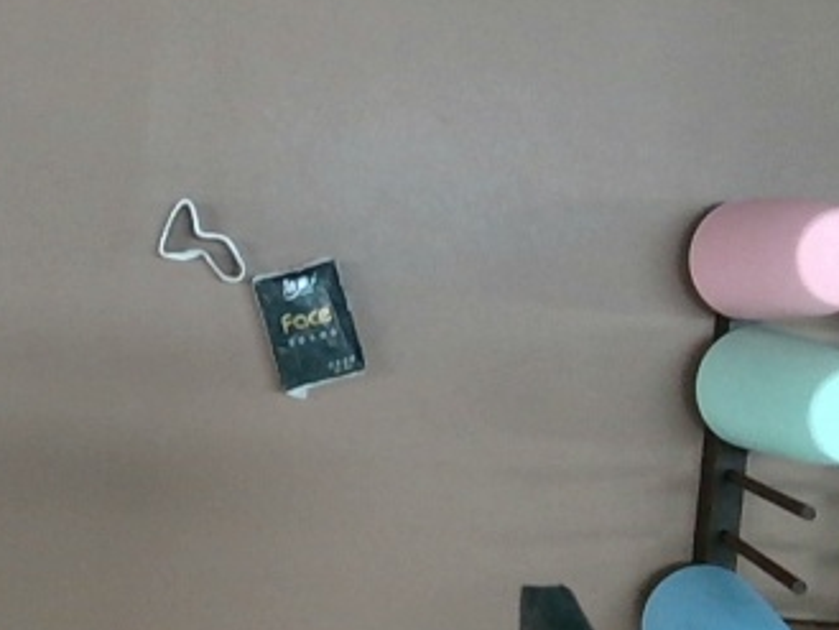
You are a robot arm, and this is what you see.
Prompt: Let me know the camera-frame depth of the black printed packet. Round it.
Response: 0.61 m

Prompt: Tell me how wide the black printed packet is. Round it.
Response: 0.05 m

